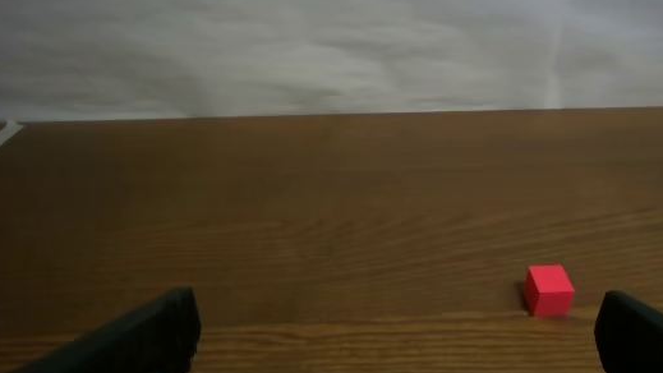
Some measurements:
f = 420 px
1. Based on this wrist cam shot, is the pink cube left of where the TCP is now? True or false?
False
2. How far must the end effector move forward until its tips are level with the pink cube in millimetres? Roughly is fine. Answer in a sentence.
Measured along the approach axis, the fingertips are short of the pink cube by 160 millimetres.
